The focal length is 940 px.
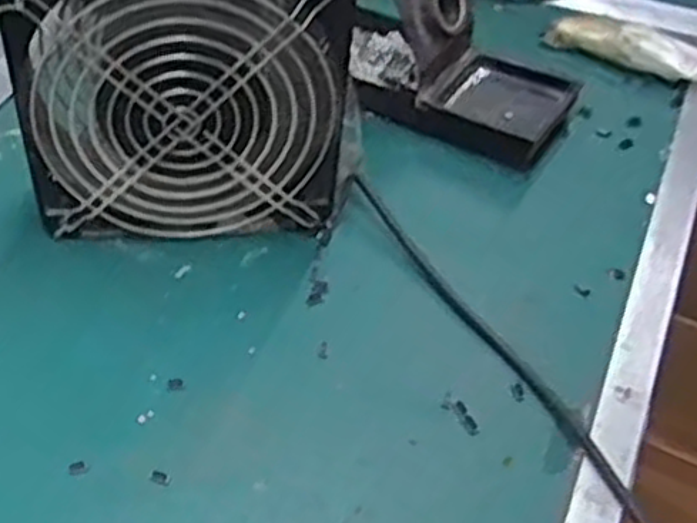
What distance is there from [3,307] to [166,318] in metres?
0.08

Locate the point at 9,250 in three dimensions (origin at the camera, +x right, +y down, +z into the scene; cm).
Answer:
(-17.4, -0.6, 46.3)

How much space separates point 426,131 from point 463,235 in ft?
0.28

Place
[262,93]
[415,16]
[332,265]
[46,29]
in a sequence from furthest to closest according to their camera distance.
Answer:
[415,16]
[332,265]
[262,93]
[46,29]

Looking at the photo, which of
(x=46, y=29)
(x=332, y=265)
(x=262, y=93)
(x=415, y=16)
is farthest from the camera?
(x=415, y=16)

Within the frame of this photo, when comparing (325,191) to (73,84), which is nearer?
(73,84)

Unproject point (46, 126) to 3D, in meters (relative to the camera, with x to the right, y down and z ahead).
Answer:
(-0.141, -0.062, 0.429)

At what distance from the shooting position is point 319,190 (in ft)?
1.59

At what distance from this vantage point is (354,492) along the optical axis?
0.39m

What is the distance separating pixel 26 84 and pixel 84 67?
2.9 cm

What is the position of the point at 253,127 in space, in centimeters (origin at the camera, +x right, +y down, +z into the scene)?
(-4.7, -6.1, 44.5)

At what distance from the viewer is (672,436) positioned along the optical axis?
126.2cm

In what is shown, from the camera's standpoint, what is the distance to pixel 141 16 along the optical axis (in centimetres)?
40.2

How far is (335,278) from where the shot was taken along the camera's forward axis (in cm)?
47.5

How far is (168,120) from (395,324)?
0.14 metres

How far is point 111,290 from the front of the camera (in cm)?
45.6

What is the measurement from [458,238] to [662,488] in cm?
40.4

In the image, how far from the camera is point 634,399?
1.445 ft

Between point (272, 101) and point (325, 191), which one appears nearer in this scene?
point (272, 101)

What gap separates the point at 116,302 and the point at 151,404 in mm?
65

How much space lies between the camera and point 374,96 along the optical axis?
1.862 ft

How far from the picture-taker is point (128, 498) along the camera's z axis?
378mm
